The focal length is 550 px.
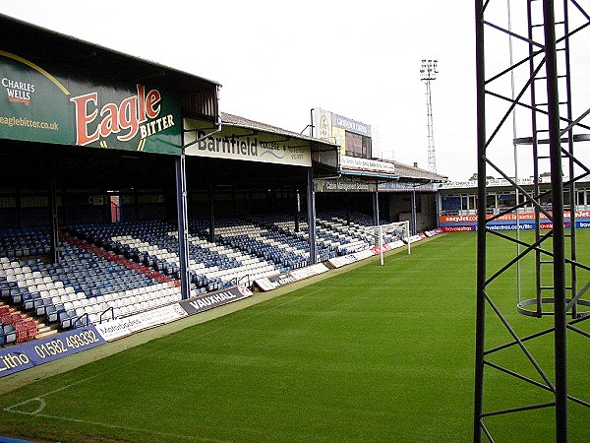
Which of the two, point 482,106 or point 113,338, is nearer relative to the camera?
point 482,106

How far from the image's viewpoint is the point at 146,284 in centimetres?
2208

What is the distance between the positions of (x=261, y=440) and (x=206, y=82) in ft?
43.7

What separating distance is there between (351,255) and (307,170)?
8743 millimetres

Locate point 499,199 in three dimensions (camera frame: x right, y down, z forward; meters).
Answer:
(23.42, -2.54, 63.50)

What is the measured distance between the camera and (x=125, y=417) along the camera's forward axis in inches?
399

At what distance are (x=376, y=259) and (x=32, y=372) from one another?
27436 millimetres

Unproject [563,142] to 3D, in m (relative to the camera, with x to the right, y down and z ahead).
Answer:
(3.51, -1.03, 7.23)

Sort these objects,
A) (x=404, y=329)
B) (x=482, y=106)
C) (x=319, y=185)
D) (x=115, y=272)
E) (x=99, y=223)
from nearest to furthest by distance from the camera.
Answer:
(x=482, y=106) < (x=404, y=329) < (x=115, y=272) < (x=99, y=223) < (x=319, y=185)

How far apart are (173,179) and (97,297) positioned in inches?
488

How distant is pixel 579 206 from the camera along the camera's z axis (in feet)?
195

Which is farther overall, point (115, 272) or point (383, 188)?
point (383, 188)

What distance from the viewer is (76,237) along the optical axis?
81.6 ft

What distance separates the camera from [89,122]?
1609 cm

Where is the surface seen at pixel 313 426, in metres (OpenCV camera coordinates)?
(0.31, 3.46, 9.34)

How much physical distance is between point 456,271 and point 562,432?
2503 centimetres

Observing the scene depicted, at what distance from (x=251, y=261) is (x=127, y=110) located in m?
14.1

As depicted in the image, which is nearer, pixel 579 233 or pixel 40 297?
pixel 40 297

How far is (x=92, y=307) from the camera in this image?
18.4 metres

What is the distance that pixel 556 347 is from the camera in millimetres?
5453

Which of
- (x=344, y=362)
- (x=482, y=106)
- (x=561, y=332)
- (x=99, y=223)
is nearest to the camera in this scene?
(x=561, y=332)

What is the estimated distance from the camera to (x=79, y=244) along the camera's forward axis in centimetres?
2409

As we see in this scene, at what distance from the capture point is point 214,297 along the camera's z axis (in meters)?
21.8
